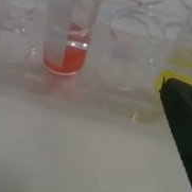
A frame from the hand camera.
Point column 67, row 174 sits 0.22 m from the camera.
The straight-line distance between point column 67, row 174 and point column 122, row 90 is 0.08 m.
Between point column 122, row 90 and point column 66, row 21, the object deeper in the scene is point column 122, row 90.
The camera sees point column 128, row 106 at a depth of 0.26 m.
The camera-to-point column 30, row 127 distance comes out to 0.23 m.
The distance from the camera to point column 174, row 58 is 0.22 m.
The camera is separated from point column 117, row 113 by 0.25 m.
